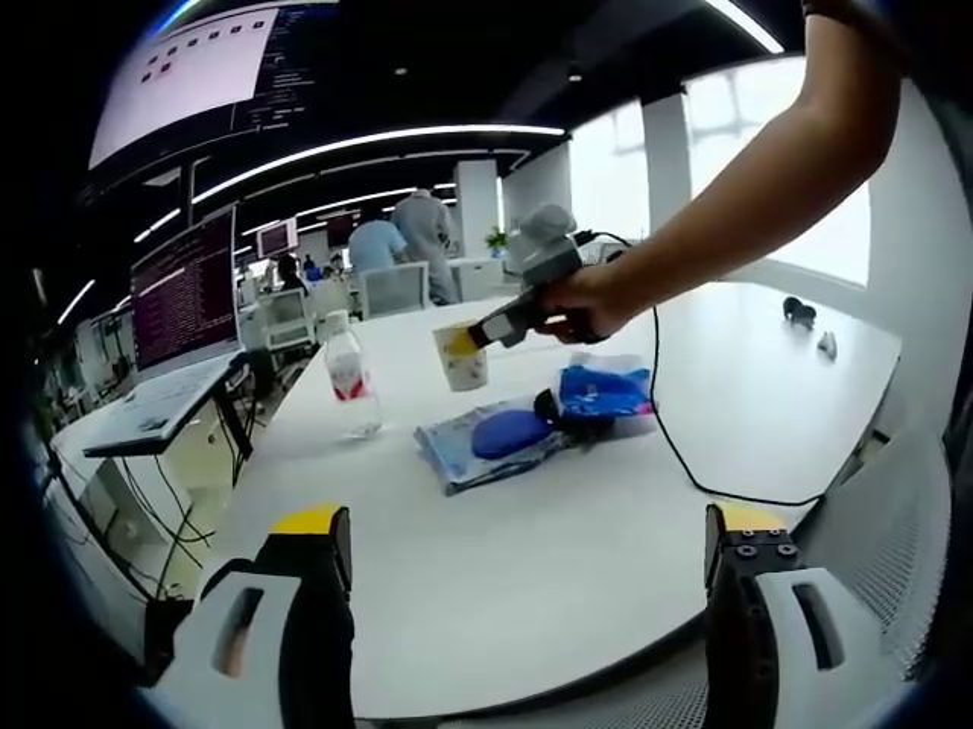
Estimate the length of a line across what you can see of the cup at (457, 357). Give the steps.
True size ≈ 5.4 cm
Opposite edges: (441, 363), (483, 350)
Size in the image = √((483 - 441)² + (363 - 350)²) = 44 px
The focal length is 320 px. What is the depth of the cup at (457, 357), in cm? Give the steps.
Depth = focal length · true size / size in the image = 320 · 5.4 / 44 = 39.3 cm
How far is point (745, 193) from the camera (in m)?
0.161
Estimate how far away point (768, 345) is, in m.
0.641
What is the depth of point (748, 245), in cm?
18.1
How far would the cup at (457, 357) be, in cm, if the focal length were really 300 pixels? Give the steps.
Depth = focal length · true size / size in the image = 300 · 5.4 / 44 = 36.8 cm
